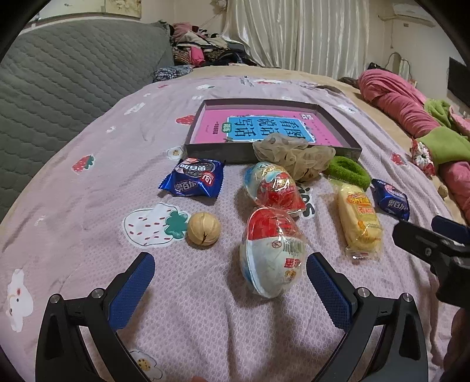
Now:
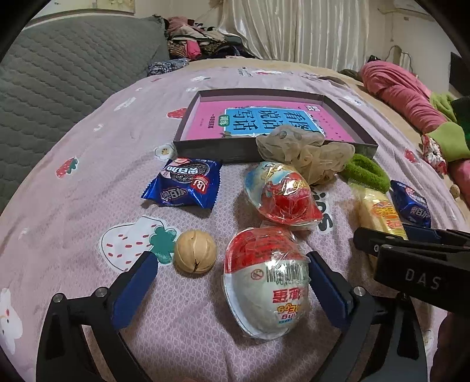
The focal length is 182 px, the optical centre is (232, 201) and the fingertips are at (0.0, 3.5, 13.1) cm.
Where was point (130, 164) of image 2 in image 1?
[146, 163]
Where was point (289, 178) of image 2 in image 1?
[279, 177]
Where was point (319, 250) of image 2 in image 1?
[302, 230]
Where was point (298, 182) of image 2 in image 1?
[286, 180]
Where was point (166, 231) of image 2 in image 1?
[179, 214]
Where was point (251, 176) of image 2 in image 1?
[248, 175]
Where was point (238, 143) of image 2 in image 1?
[239, 147]
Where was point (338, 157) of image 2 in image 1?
[317, 157]
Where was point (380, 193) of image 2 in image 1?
[357, 187]
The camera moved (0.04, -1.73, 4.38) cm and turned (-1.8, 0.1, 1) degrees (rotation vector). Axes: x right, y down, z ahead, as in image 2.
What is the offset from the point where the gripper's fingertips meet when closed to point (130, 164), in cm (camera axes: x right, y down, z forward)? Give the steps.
Match in image 1: (146, 163)
Lens distortion: too large to triangulate
Depth by eye ~ 21.7 cm
Right of the camera ~ -13.9 cm
Down from the camera ~ -5.0 cm
From the fingertips = (right, down, depth) - fingertips = (-13.9, -5.0, 21.7) - (0.0, 3.5, 13.1) = (-13.9, -8.5, 8.6) cm
If I closed now, would that point be between the fingertips? no
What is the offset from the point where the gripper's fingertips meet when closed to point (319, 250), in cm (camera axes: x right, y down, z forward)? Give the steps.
Match in image 1: (302, 230)
Lens distortion: too large to triangulate
Depth by eye ~ 13.5 cm
Right of the camera ~ 7.2 cm
Down from the camera ~ 4.1 cm
From the fingertips = (right, down, depth) - fingertips = (7.2, 4.1, 13.5) - (0.0, 3.5, 13.1) = (7.2, 0.6, 0.4) cm
If I closed now, would that point be between the fingertips? no
